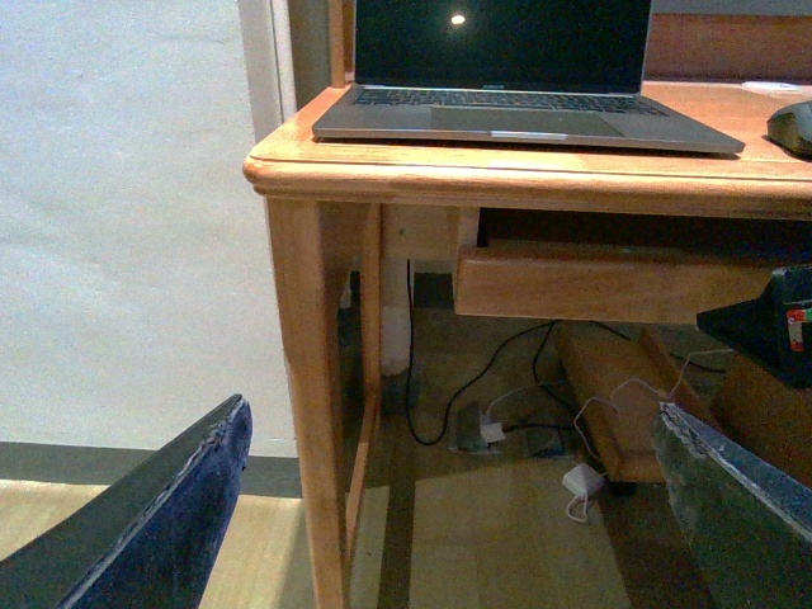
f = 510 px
Gripper needs to face the mouse. What's the shift across and up/down? No need to be exact.
Right by 11in / up by 0in.
How much more forward travel do the fingers need to be level with the mouse? No need to be exact.
12in.
